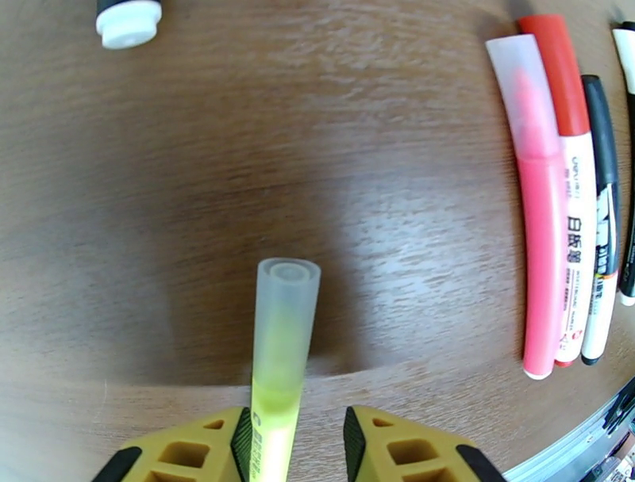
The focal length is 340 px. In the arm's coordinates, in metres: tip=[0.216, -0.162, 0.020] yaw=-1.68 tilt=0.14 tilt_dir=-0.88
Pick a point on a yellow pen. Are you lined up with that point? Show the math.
Yellow pen: pixel (284, 332)
Where the gripper would land: (305, 384)
Offset right in the picture ≈ -0.007 m
Offset up in the picture ≈ 0.028 m
Picture right, in the arm's axes = (cos(yaw), sin(yaw)) = (cos(-1.68), sin(-1.68)) = (-0.109, -0.994)
Picture up, in the arm's axes = (-sin(yaw), cos(yaw)) = (0.994, -0.109)
Move = offset right × picture right + offset up × picture up = -0.007 × (-0.109, -0.994) + 0.028 × (0.994, -0.109) = (0.029, 0.004) m
Goal = tip + move = (0.216, -0.162) + (0.029, 0.004) = (0.245, -0.158) m
Length of the move = √(0.029² + 0.004²) = 0.029 m
Lined up (within 0.02 m)? 0.029 ≥ 0.02, so no
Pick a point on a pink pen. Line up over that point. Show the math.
Pink pen: pixel (539, 205)
Where the gripper would land: (305, 384)
Offset right in the picture ≈ 0.068 m
Offset up in the picture ≈ 0.062 m
Picture right, in the arm's axes = (cos(yaw), sin(yaw)) = (cos(-1.68), sin(-1.68)) = (-0.109, -0.994)
Picture up, in the arm's axes = (-sin(yaw), cos(yaw)) = (0.994, -0.109)
Move = offset right × picture right + offset up × picture up = 0.068 × (-0.109, -0.994) + 0.062 × (0.994, -0.109) = (0.054, -0.074) m
Goal = tip + move = (0.216, -0.162) + (0.054, -0.074) = (0.270, -0.236) m
Length of the move = √(0.054² + (-0.074)²) = 0.092 m
Lined up to begin with (within 0.02 m)? 0.092 ≥ 0.02, so no
